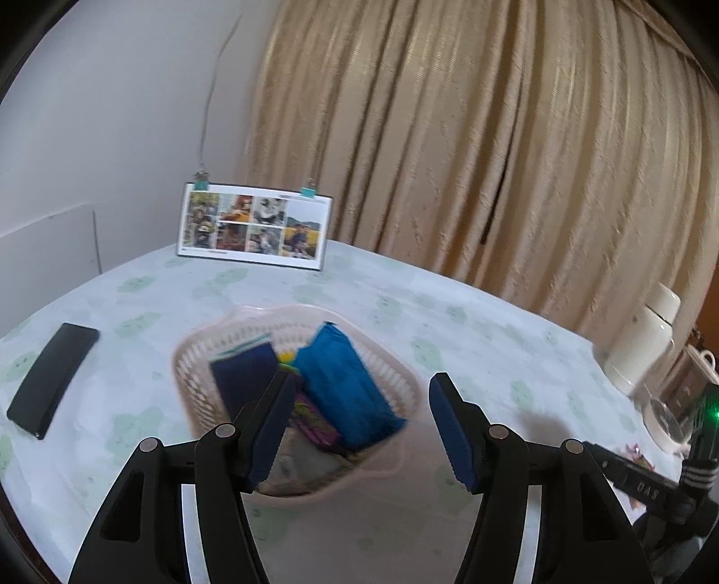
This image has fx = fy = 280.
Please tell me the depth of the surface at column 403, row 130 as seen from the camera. approximately 78.9 centimeters
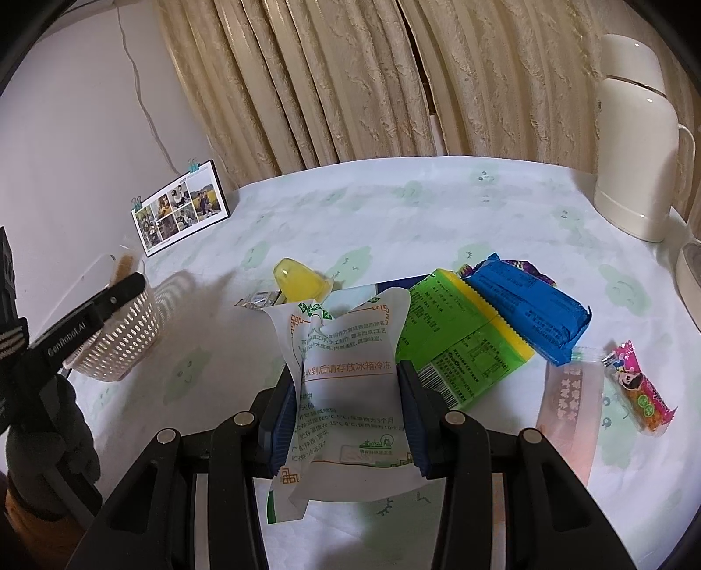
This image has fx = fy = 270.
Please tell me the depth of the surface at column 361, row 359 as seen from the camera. approximately 10.9 centimeters
